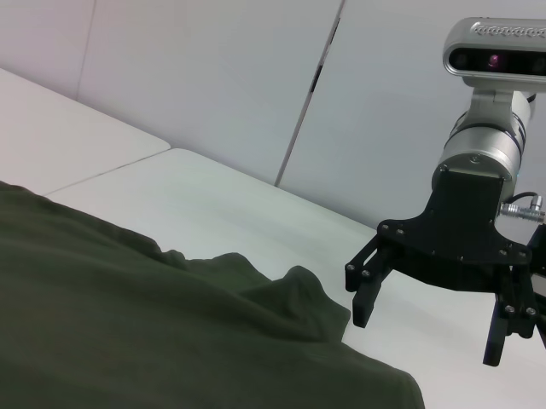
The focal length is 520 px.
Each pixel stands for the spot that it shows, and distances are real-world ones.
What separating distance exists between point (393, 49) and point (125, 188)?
411mm

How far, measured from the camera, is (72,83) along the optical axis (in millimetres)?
888

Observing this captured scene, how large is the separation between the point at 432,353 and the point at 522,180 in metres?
0.346

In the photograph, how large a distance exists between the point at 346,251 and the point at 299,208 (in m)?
0.122

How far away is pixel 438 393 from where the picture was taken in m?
0.468

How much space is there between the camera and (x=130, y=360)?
1.235 feet

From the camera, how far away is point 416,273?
371 mm

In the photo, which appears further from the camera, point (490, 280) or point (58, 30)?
point (58, 30)

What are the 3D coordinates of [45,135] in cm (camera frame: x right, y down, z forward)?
(-30.0, -9.7, 71.0)

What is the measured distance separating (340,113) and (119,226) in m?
0.390

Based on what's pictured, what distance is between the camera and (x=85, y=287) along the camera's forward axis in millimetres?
430

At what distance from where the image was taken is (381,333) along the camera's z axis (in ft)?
1.731

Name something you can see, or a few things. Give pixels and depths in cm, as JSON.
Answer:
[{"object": "shirt", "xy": [129, 325], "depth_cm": 40.6}]

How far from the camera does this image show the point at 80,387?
1.118ft

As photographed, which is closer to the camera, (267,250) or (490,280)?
(490,280)

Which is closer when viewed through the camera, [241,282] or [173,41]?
[241,282]

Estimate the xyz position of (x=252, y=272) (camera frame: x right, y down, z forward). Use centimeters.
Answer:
(-1.6, 6.7, 53.6)

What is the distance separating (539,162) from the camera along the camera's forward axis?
0.729m
